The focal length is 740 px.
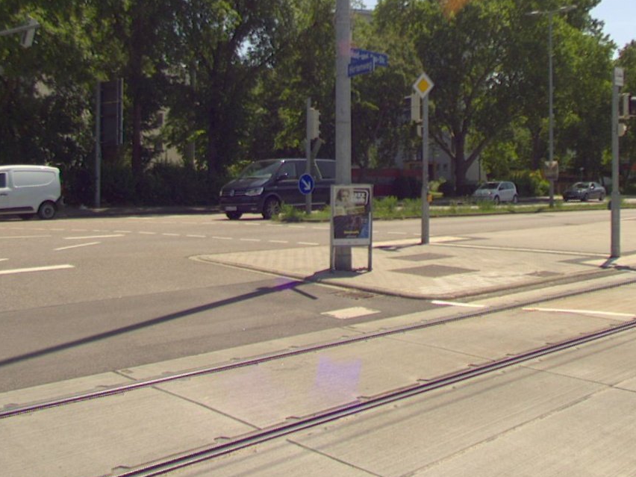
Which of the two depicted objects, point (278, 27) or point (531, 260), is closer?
point (531, 260)

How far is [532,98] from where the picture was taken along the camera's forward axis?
5605cm

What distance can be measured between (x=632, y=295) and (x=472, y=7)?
43425 mm

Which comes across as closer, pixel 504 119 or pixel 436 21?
pixel 436 21

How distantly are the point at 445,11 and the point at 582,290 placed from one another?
47.3m

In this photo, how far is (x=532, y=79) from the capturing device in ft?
184

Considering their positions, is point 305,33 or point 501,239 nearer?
point 501,239

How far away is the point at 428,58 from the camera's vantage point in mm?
57974

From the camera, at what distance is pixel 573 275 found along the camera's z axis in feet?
38.1

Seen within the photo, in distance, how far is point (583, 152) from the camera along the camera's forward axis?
73225 millimetres

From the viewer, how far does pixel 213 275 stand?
35.1ft

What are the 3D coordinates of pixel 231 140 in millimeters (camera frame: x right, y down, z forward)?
(-4550, -5042, 39000)

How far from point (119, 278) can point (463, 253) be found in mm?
6700

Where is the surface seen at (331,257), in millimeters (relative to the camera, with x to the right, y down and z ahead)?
(226, 296, 12874)

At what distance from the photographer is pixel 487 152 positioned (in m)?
67.3

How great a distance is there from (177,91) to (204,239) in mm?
24530

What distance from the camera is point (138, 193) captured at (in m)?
35.3

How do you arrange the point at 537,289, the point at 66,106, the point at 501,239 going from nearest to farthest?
1. the point at 537,289
2. the point at 501,239
3. the point at 66,106

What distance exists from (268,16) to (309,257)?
24.1 m

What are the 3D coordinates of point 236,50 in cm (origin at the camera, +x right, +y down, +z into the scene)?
(-430, -958, 3830)

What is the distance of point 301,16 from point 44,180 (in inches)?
661

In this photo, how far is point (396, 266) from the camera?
1198 centimetres

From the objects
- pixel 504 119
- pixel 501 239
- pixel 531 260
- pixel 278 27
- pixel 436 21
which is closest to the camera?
pixel 531 260
